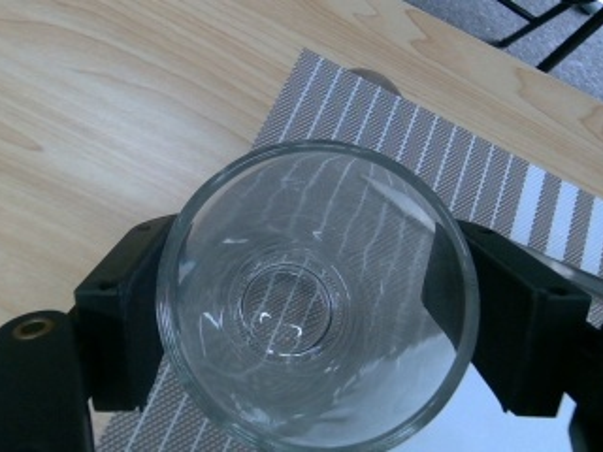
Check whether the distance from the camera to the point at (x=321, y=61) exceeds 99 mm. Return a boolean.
True
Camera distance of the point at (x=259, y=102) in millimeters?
226 mm or so.
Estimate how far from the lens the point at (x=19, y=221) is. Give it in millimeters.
I'd estimate 180 mm.
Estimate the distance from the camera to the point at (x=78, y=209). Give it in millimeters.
About 188 mm.
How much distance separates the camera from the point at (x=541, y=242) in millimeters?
About 246 mm.
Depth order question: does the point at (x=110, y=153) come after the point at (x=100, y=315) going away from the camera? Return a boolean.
True
